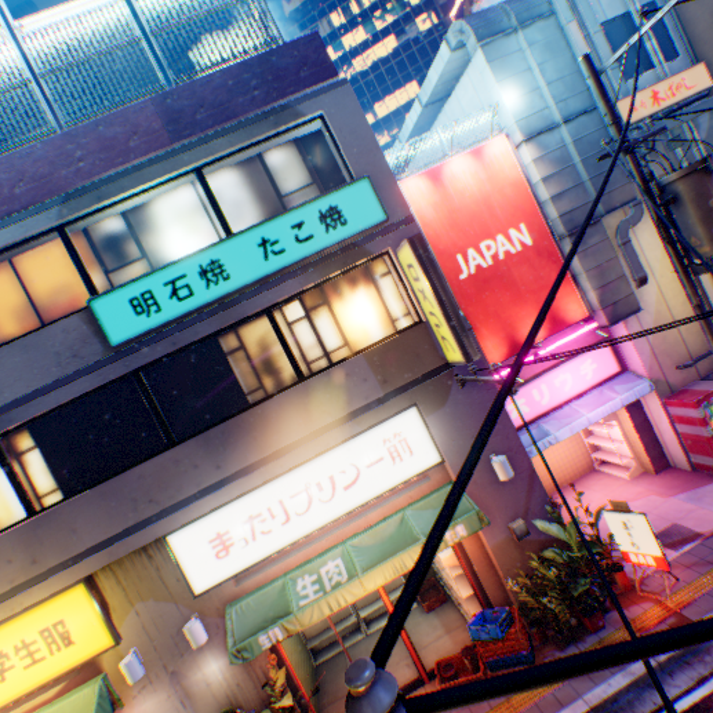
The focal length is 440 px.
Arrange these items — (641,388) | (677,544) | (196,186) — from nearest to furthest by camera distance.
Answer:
(196,186) → (677,544) → (641,388)

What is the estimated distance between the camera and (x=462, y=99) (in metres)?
13.4

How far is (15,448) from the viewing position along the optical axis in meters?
8.28

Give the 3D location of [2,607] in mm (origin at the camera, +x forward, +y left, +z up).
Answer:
(7610, 6312, -4464)

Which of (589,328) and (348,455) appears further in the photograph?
(589,328)

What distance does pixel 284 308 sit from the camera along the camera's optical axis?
915 cm

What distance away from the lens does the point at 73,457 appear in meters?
8.47

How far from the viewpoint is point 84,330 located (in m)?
7.96

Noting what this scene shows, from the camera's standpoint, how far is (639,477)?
1259cm

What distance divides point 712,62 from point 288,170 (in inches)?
525

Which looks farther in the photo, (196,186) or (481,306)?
(481,306)

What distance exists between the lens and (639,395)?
1157 centimetres

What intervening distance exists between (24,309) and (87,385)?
6.97 ft

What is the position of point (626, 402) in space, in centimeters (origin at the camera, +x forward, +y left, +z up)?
(1150, -691, -117)

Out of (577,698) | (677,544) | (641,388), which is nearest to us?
(577,698)

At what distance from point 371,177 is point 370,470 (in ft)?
19.3

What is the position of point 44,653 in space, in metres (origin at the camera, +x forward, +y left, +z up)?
(7.81, 5.69, -5.40)

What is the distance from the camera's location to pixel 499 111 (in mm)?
11090

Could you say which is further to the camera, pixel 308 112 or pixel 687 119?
pixel 687 119

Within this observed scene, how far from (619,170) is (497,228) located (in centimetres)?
348

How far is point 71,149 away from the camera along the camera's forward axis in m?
7.99

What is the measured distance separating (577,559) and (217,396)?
25.6ft

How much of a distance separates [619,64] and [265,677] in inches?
663
